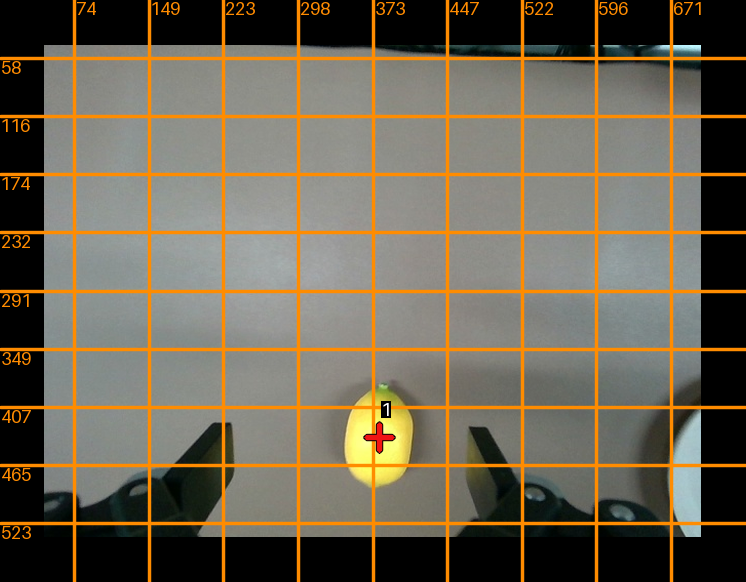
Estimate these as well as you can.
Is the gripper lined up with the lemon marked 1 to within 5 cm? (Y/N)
N
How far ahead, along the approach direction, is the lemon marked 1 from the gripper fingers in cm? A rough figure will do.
18
